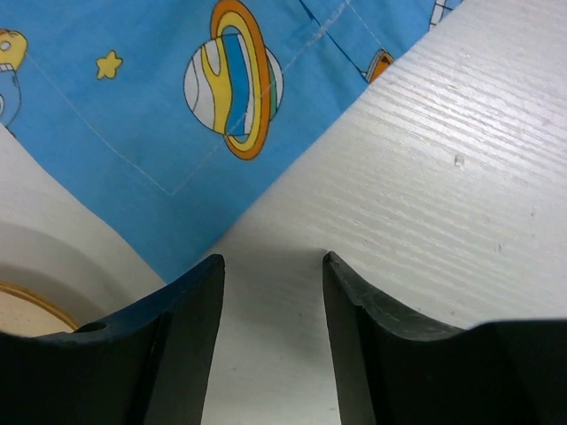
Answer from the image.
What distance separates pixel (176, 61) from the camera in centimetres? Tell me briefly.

Maybe 13.9 cm.

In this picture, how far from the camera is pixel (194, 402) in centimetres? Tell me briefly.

Looks like 10.0 cm.

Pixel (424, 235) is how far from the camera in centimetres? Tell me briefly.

Close to 14.6 cm.

